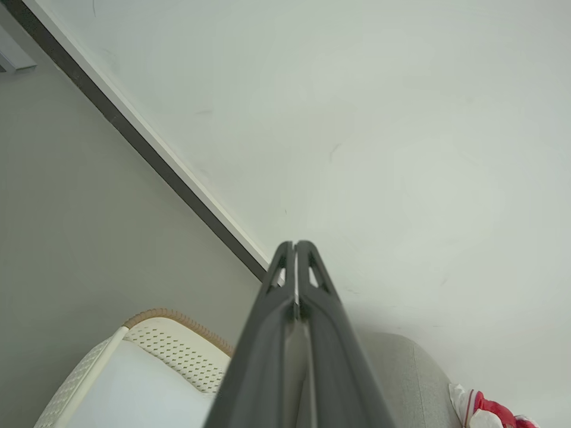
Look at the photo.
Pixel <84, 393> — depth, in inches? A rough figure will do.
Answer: 10 in
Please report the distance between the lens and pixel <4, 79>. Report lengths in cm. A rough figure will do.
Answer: 50 cm
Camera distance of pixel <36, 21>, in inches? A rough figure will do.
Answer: 21 in
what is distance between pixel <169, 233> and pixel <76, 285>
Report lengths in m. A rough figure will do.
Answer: 0.22 m
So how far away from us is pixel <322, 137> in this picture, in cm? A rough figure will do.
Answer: 58 cm
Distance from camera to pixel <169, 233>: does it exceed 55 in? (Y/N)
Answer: N
